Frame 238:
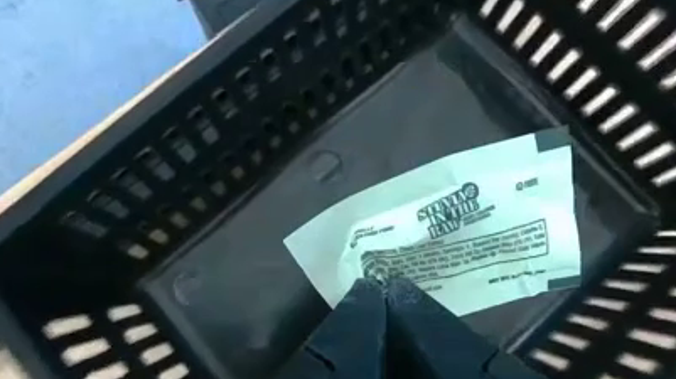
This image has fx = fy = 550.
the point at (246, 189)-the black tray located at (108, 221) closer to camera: black tray located at (108, 221)
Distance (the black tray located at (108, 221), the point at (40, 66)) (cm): 110.9
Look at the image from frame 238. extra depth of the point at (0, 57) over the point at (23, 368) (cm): 96.8
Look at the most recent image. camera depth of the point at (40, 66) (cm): 106.1
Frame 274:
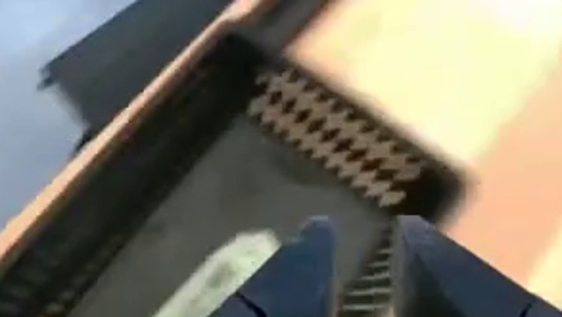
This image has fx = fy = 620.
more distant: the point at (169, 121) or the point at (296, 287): point at (169, 121)
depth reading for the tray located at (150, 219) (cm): 26.4
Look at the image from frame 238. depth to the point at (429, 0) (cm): 15.4
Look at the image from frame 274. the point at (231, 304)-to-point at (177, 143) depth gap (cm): 17.9
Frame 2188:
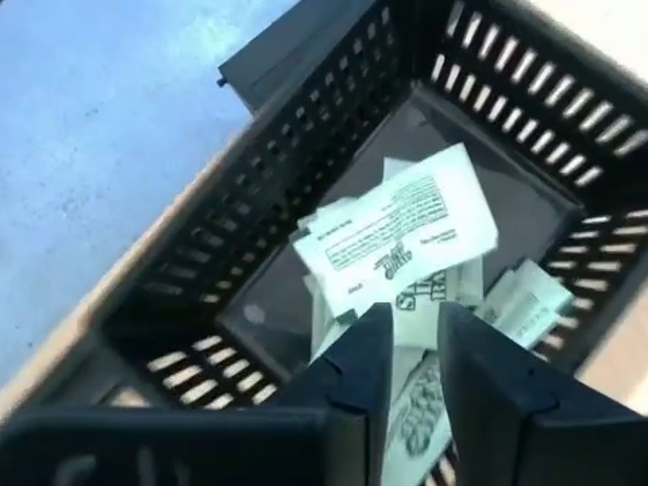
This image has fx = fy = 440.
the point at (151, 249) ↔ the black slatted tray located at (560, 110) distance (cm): 13.5
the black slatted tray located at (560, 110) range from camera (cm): 13.8
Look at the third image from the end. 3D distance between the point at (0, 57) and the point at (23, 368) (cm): 118.5
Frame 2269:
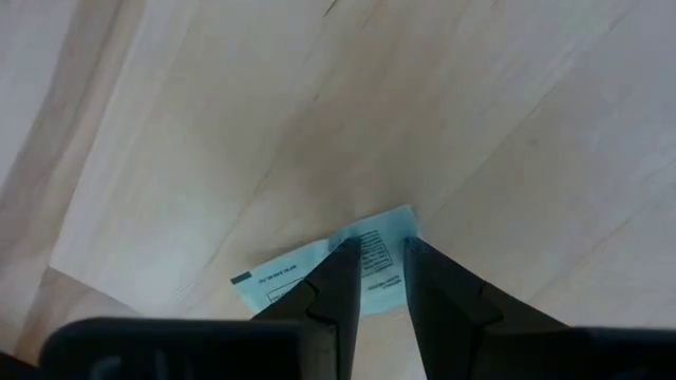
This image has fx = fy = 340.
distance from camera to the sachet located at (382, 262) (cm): 10.2
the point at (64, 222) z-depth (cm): 10.1
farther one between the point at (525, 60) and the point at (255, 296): point at (255, 296)
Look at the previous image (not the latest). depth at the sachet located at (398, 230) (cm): 14.2
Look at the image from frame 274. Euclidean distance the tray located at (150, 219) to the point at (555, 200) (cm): 17.7
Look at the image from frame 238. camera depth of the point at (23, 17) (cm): 108.7
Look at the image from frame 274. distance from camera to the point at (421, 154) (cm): 22.6
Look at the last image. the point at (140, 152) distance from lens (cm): 9.1
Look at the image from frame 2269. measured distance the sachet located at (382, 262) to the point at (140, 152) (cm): 7.4
